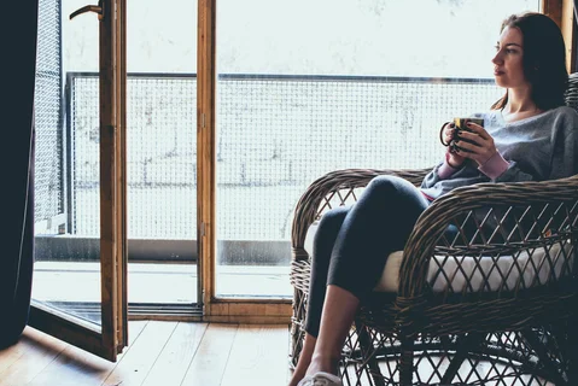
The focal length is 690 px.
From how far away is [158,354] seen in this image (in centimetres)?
217

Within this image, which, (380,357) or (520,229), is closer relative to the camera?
(520,229)

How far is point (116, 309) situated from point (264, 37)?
1.12 m

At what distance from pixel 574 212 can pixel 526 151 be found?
200mm

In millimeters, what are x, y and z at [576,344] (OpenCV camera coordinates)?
(729, 384, 1726)

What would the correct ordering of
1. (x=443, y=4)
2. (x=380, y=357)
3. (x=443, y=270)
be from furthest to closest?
(x=443, y=4) > (x=380, y=357) > (x=443, y=270)

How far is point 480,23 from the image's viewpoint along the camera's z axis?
99.1 inches

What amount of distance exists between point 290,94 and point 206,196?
0.49 meters

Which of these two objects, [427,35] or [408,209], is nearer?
[408,209]

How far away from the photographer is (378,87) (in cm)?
256

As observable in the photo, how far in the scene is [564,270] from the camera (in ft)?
5.45

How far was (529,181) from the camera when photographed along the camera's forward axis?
1644mm

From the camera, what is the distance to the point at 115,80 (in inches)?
78.2

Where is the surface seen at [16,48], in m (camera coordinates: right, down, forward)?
(-0.86, -0.46, 2.19)

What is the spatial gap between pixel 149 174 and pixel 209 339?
74 cm

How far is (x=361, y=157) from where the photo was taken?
259 cm

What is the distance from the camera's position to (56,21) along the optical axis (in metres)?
2.26

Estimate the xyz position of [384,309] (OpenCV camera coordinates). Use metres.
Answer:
(0.21, 0.26, 1.54)

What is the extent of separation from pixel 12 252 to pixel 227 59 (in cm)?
100

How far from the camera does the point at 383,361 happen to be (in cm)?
200

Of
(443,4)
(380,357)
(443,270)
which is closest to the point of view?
(443,270)

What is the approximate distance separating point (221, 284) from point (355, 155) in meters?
0.70
